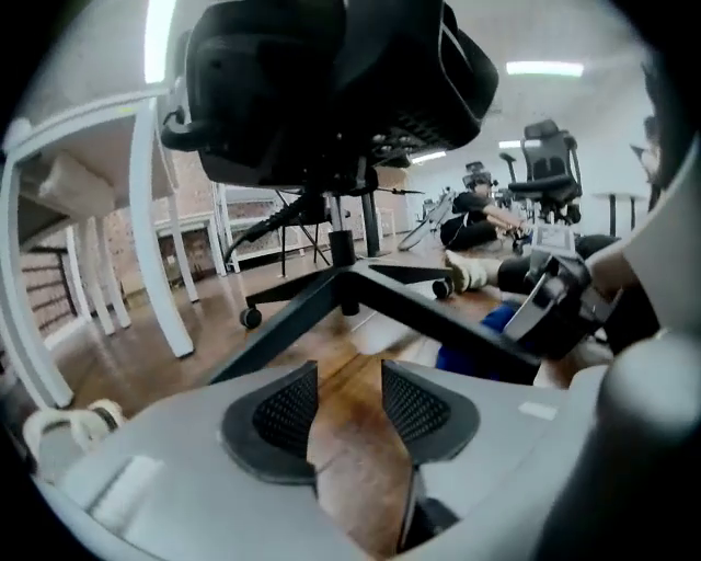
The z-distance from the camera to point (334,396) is 0.226 meters.
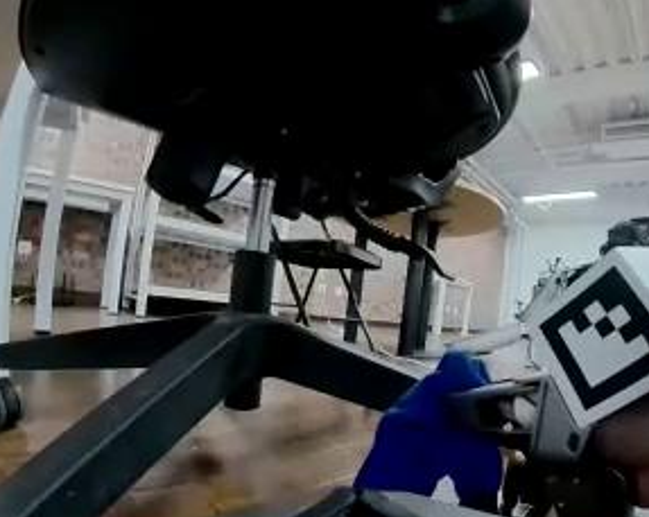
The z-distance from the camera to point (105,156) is 2.341 meters.
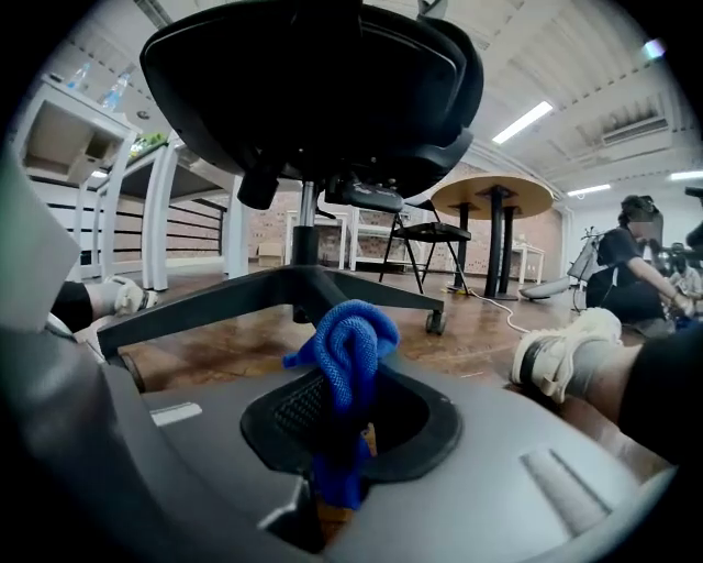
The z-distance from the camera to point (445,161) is 0.224 meters.
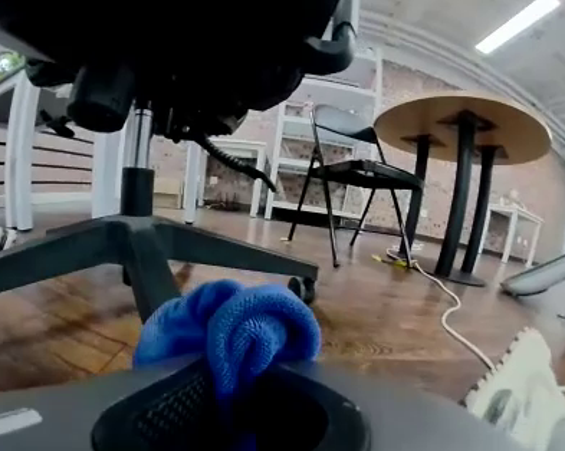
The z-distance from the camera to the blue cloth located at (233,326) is 0.076 meters.
